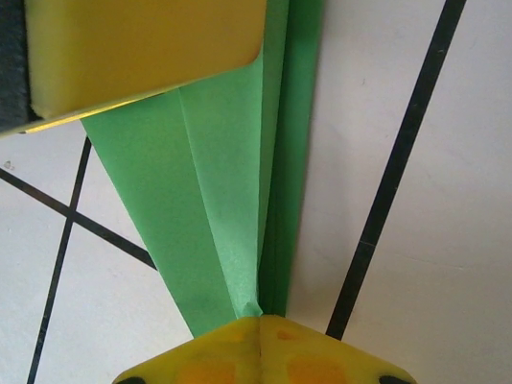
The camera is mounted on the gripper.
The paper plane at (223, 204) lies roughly 1.3 inches from the fingertips.
